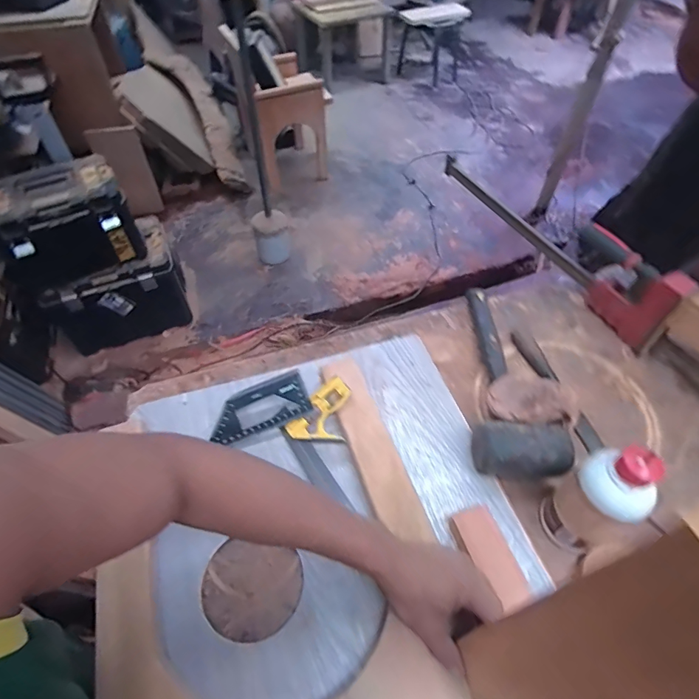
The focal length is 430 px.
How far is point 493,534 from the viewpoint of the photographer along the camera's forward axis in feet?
1.699

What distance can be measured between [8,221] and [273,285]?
101.3 centimetres

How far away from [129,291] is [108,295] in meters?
0.078

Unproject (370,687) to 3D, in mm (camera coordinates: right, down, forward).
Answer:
(20, 324, 428)

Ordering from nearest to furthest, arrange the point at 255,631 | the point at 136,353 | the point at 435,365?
the point at 255,631
the point at 435,365
the point at 136,353

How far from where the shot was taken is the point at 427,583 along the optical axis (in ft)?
1.369

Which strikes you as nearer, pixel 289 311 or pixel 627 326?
pixel 627 326

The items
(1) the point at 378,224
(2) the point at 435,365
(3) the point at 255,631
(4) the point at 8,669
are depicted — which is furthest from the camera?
(1) the point at 378,224

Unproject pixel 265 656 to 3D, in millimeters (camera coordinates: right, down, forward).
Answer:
(-90, 326, 473)

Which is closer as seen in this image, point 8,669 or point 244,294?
point 8,669

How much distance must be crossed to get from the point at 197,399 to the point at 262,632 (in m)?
0.322

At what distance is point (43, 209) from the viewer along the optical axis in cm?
142.9

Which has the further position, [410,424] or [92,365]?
[92,365]

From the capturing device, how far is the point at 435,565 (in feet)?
1.369

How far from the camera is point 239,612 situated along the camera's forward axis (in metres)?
0.504

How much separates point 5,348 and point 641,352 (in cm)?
199.4

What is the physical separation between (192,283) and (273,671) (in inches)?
75.24

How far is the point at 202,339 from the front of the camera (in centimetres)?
193.1

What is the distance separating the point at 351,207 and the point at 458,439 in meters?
2.088

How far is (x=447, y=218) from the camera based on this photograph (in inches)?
94.76

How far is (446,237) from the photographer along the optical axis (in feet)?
7.541

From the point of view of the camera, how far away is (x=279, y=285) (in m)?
2.071

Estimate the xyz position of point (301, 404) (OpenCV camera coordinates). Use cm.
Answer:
(-6.8, 7.7, 62.0)
